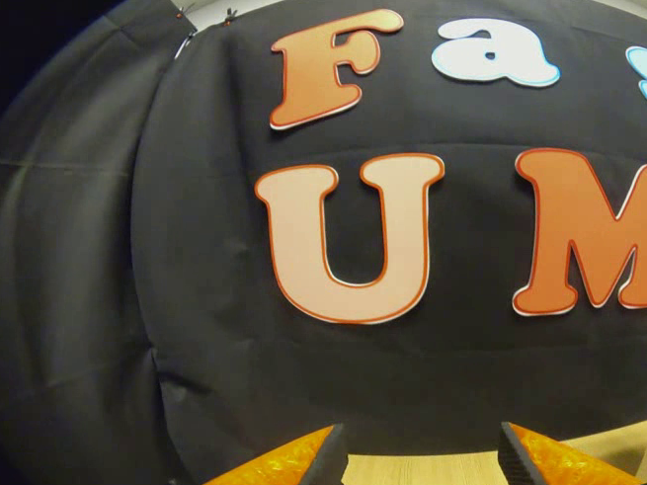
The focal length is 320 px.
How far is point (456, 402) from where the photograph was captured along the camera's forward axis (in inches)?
17.38

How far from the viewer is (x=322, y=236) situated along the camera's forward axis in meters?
0.519

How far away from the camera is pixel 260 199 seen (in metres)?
0.561

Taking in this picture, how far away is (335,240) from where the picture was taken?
0.512 metres

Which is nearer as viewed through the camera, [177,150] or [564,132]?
[564,132]

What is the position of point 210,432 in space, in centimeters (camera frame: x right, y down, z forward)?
(-25.3, 38.5, 48.6)

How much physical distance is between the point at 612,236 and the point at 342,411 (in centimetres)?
60.2

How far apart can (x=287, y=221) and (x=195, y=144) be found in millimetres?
290

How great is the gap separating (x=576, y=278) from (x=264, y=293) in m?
0.534

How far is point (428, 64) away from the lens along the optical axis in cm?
48.0

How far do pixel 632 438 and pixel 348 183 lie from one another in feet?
2.681

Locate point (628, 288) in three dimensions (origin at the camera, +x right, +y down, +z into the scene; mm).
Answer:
(512, 68, 347)

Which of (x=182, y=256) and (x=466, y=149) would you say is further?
(x=182, y=256)

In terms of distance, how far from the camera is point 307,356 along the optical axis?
51.4 centimetres

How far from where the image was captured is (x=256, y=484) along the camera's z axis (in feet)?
0.261

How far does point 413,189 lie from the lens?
47.4 cm

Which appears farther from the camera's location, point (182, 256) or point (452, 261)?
point (182, 256)

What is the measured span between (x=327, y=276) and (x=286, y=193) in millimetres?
175

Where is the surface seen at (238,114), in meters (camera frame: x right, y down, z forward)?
(-0.194, -0.302, 0.598)

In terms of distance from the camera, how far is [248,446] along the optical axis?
50.6 centimetres

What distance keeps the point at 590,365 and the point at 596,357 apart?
0.022 metres
